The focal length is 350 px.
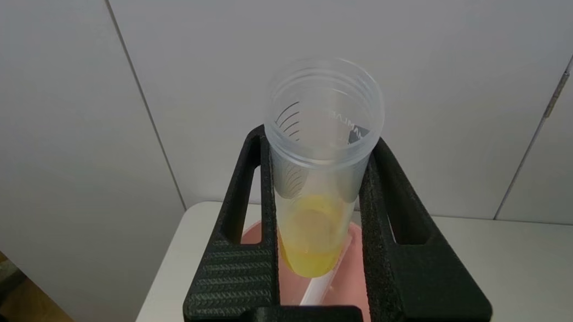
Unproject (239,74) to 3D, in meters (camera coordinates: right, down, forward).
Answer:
(-0.046, -0.084, 0.341)

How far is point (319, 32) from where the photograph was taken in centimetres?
30.1

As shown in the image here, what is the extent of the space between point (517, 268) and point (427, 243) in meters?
0.385

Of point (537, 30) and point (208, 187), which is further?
point (208, 187)

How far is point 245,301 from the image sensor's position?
6.8 centimetres

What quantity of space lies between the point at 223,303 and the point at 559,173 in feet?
1.388

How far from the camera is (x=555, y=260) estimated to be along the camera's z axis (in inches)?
15.08

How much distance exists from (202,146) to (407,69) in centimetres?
23.8

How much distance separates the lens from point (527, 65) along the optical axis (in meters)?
0.296

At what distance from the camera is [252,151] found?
115 millimetres

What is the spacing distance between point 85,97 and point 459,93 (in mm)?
378

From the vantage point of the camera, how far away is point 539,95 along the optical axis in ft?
1.029

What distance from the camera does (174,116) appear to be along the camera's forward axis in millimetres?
385

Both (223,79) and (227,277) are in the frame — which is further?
(223,79)

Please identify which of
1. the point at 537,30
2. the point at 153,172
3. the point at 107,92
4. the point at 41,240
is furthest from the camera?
the point at 41,240

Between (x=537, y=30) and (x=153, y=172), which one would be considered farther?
(x=153, y=172)

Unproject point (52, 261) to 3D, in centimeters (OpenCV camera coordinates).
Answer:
(-43.4, 18.6, 65.3)

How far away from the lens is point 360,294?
1.114ft

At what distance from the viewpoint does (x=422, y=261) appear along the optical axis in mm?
74

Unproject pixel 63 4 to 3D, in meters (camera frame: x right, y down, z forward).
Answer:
(-0.198, -0.138, 0.302)

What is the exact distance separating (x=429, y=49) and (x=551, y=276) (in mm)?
274

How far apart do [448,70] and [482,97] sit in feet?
0.150

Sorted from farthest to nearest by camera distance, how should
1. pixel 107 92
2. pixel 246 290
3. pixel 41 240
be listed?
1. pixel 41 240
2. pixel 107 92
3. pixel 246 290
